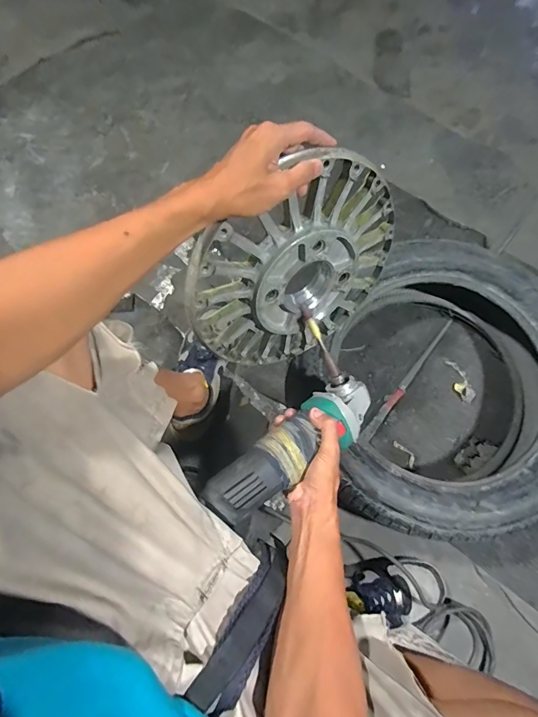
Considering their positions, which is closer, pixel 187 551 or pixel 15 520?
pixel 15 520

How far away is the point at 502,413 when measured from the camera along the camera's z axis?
78.4cm

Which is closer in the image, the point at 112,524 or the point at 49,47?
the point at 112,524

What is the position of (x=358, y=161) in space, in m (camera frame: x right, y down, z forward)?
(0.100, -0.220, 0.439)

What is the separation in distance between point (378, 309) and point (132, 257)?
1.992ft

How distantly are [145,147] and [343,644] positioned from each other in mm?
1126

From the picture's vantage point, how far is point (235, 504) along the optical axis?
0.455m

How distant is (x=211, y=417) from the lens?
789mm

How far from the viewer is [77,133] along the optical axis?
1.050 meters

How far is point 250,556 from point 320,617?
0.088m

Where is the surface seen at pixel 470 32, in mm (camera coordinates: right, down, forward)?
(583, -941, 1133)

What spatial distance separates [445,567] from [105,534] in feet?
2.043

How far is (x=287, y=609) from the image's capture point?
400 millimetres

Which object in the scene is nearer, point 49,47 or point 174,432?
point 174,432

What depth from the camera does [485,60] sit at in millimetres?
1090

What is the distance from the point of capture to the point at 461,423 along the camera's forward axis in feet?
2.544

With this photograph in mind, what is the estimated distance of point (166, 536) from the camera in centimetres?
37.3

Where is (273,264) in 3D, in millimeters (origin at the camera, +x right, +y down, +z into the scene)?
(5, -110, 459)

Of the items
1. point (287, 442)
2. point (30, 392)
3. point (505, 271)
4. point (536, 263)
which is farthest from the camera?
point (536, 263)

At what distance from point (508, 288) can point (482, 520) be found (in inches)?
15.74

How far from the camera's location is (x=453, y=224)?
2.973ft

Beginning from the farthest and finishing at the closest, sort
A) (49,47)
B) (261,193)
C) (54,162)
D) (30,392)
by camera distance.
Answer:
(49,47), (54,162), (261,193), (30,392)

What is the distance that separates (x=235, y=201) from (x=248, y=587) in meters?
0.380
